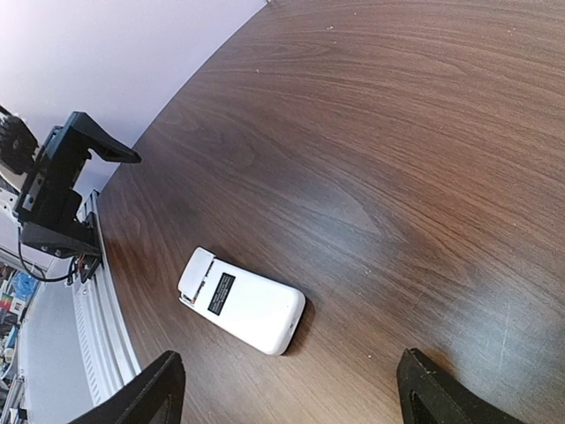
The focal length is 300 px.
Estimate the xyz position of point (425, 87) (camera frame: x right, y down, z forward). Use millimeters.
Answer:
(138, -121, 258)

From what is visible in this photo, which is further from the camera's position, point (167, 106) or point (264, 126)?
point (167, 106)

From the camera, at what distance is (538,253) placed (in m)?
0.14

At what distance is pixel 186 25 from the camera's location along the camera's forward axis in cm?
62.6

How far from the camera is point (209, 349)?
247 millimetres

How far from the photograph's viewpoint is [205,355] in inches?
9.71

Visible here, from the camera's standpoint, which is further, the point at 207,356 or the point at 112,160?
the point at 112,160

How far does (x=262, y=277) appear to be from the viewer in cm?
23.7

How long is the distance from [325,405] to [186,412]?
0.463ft

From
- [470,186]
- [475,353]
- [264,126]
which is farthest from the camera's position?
[264,126]

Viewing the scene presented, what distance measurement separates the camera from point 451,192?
0.20 m

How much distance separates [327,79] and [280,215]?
19.0 centimetres

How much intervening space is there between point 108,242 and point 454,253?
0.53m

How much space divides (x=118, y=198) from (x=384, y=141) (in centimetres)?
51.1

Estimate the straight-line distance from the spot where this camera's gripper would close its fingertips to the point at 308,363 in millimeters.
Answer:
119

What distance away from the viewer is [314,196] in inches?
10.54

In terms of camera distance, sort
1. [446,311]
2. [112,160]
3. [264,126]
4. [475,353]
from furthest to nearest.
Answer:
1. [264,126]
2. [112,160]
3. [446,311]
4. [475,353]

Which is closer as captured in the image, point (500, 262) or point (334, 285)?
point (500, 262)

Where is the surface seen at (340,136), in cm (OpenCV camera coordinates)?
(5.3, -7.3, 28.7)

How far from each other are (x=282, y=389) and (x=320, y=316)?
2.51 inches

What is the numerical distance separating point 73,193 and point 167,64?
1.697 feet

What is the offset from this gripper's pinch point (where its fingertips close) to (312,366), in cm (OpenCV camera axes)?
(1.7, 5.7, 10.2)

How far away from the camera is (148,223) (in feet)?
1.35

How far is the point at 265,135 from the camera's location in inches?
13.98

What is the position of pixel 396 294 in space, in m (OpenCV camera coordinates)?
(0.075, 0.057, 0.188)

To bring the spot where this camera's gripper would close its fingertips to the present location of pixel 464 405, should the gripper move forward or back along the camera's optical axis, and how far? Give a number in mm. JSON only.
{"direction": "back", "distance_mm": 37}

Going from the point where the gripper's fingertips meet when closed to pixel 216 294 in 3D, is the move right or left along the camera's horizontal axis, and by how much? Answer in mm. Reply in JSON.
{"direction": "left", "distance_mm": 62}
